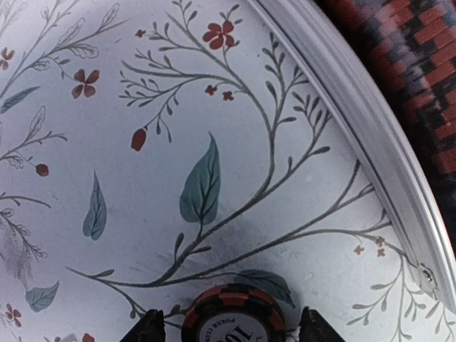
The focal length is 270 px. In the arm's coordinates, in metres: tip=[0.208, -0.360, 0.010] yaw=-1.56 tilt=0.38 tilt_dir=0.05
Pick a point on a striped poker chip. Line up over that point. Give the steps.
Striped poker chip: pixel (232, 332)
Spot straight below the gripper: (232, 323)
Gap right in the picture ≈ 0.000 m
Gap up in the picture ≈ -0.002 m
Picture right, in the arm's axes = (cos(yaw), sin(yaw)) = (cos(-1.56), sin(-1.56)) = (0.011, -1.000)
Picture up, in the arm's axes = (-sin(yaw), cos(yaw)) = (1.000, 0.011)
Move = gap right × picture right + gap up × picture up = 0.000 × (0.011, -1.000) + (-0.002) × (1.000, 0.011) = (-0.002, 0.000) m
Goal = tip + move = (0.208, -0.360) + (-0.002, 0.000) = (0.206, -0.360) m
Distance to move = √((-0.002)² + 0.000²) = 0.002 m
Lined up to begin with (within 0.02 m)? 0.002 < 0.02, so yes
